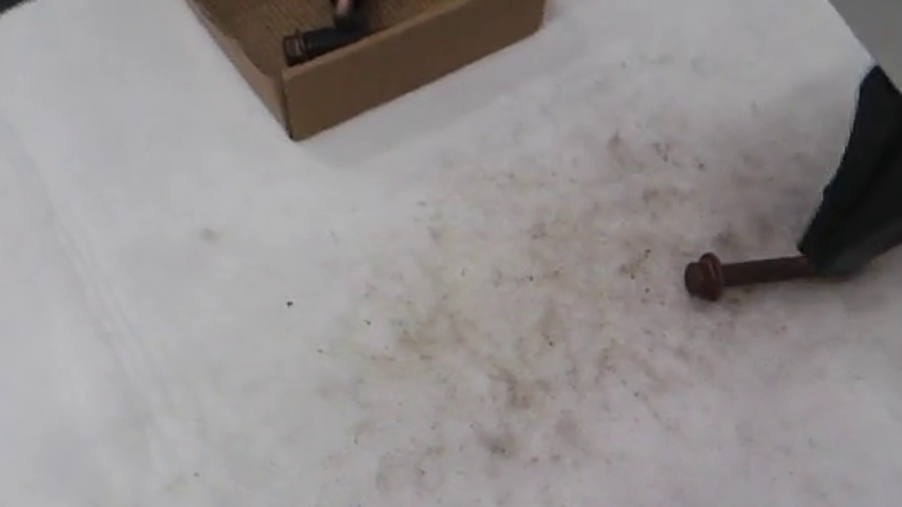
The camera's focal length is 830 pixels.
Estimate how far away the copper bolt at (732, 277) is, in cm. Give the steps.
Physical size ≈ 5.3 cm
Endpoints: (685, 277), (806, 277)
Size in pixels = 806 − 685 = 121 px
Depth = focal length × physical size ÷ size in pixels = 830 × 5.3 ÷ 121 = 36.4 cm
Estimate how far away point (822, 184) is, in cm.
38.6
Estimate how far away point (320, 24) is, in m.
0.448
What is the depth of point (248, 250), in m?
0.373
